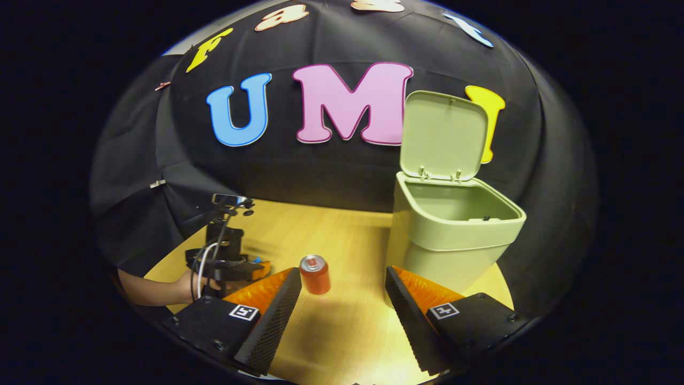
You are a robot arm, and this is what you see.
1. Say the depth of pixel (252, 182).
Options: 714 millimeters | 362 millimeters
714 millimeters
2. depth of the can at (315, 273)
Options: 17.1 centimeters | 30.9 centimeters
30.9 centimeters
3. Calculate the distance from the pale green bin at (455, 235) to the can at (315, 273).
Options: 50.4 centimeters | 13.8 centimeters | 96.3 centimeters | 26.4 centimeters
26.4 centimeters
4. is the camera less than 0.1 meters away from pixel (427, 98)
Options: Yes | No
No
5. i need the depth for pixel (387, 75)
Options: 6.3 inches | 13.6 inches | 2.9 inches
13.6 inches
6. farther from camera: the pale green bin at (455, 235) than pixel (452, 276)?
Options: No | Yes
No
